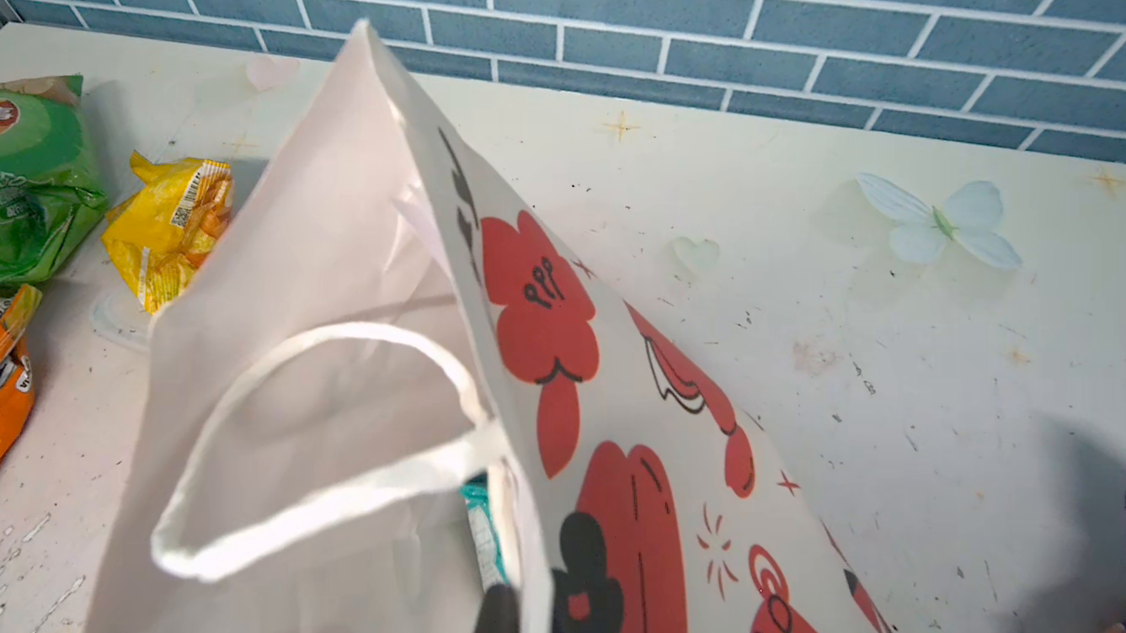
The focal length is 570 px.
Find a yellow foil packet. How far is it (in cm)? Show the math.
Location: (165, 227)
Edge pixels: (136, 295), (192, 158)
Size in the image = sqrt((192 - 136)**2 + (295 - 158)**2) = 148 px
True size ~ 8.9 cm
Depth = focal length * true size / size in the image = 570 * 8.9 / 148 = 34.3 cm
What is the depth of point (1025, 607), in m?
0.293
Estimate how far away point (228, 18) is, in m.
0.559
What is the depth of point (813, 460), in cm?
33.4
